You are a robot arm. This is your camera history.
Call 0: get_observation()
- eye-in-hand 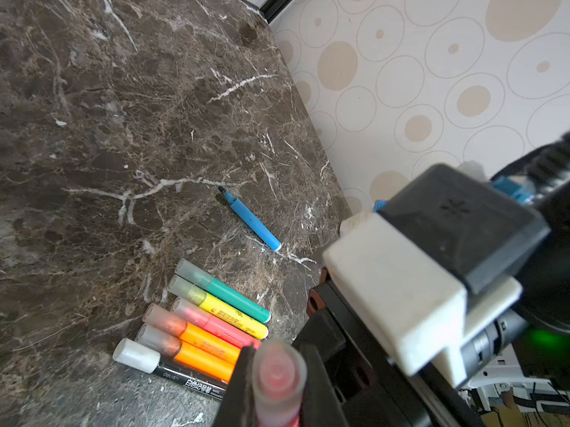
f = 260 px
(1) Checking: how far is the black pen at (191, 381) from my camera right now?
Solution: 22.1 cm
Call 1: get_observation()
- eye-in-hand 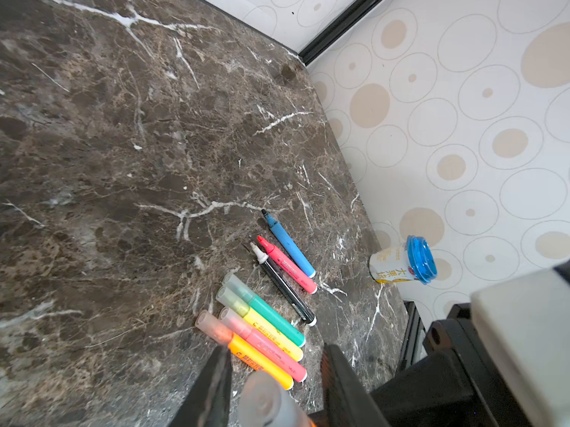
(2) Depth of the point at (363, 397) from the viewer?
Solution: 6.9 cm
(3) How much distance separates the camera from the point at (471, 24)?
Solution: 56.1 cm
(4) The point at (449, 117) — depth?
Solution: 61.4 cm
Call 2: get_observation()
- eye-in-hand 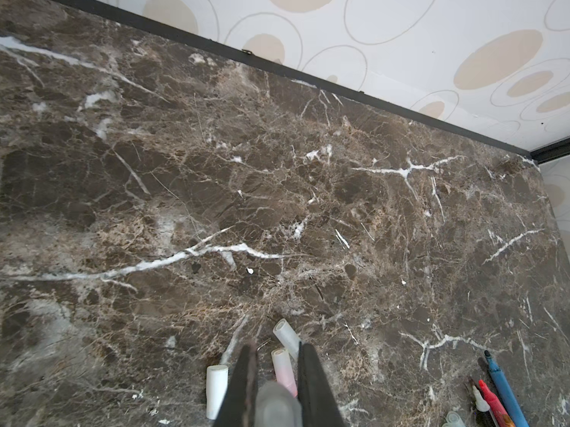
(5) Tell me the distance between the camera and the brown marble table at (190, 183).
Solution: 23.2 cm
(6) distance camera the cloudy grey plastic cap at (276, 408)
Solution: 6.5 cm
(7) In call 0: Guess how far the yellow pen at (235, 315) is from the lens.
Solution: 27.6 cm
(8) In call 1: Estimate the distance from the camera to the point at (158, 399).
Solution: 19.2 cm
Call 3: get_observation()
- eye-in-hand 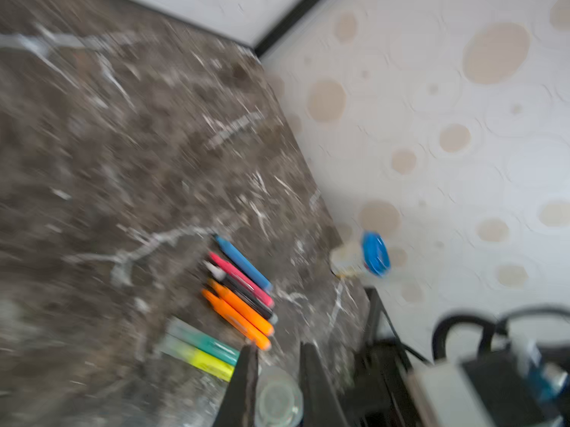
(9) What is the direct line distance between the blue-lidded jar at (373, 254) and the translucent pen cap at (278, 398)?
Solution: 51.4 cm
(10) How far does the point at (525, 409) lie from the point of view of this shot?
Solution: 11.3 cm
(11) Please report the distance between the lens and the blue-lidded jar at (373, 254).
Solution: 54.6 cm
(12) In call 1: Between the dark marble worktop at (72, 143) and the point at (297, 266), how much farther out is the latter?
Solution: 17.5 cm
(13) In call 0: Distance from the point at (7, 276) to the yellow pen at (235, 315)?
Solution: 18.4 cm
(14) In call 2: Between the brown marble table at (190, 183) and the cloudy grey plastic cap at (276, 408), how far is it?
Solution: 20.1 cm
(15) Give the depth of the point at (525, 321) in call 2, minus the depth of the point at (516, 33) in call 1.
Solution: -8.7 cm
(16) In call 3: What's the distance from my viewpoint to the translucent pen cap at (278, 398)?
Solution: 6.8 cm
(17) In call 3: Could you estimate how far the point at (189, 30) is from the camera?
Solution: 46.3 cm
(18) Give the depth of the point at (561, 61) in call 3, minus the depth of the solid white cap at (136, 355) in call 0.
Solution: 30.1 cm
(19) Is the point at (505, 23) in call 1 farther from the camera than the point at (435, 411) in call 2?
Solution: Yes
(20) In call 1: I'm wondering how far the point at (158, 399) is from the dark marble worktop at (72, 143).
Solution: 20.1 cm
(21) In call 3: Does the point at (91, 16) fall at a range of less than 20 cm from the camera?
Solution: No
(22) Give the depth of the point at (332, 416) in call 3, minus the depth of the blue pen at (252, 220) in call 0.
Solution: -28.7 cm
